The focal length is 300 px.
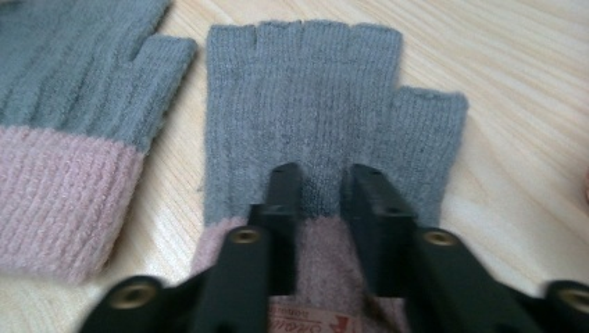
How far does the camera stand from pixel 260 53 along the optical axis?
0.140m

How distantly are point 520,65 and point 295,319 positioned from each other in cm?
15.0

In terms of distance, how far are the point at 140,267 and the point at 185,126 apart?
6.2 centimetres

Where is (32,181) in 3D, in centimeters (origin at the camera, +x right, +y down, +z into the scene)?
(-10.0, 0.5, 11.5)

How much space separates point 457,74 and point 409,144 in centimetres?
5.9

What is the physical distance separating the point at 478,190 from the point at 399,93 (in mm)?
49

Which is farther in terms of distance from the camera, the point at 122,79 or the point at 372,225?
the point at 122,79

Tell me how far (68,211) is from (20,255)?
0.86 inches

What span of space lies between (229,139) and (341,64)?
0.059 m

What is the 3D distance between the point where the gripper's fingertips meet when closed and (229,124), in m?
0.042

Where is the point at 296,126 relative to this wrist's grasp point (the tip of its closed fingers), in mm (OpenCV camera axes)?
(-8, -23, 0)

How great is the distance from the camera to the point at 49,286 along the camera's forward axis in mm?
112

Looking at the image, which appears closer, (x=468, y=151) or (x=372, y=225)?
(x=372, y=225)

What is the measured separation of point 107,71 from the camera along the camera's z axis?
5.49 inches

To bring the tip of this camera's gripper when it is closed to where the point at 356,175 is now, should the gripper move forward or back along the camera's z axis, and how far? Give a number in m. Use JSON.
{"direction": "back", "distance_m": 0.020}

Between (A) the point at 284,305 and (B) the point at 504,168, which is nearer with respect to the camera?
(A) the point at 284,305

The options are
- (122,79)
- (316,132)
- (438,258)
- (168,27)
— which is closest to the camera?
(438,258)

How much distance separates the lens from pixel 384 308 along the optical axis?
0.084 meters

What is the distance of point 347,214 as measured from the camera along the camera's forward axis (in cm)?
9.7

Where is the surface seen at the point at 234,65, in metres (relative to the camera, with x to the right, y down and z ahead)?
(-0.027, -0.046, 0.137)

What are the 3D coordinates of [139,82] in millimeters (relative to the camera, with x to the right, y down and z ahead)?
(-71, -39, 139)

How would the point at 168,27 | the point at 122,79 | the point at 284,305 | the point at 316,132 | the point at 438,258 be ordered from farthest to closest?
1. the point at 168,27
2. the point at 122,79
3. the point at 316,132
4. the point at 284,305
5. the point at 438,258

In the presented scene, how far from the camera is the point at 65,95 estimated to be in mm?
130

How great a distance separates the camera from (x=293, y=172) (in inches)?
3.70

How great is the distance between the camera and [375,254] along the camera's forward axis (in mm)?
72

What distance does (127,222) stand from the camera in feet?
0.395

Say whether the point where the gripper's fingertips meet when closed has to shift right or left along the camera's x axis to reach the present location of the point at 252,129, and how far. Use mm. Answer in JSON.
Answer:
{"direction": "left", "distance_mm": 25}
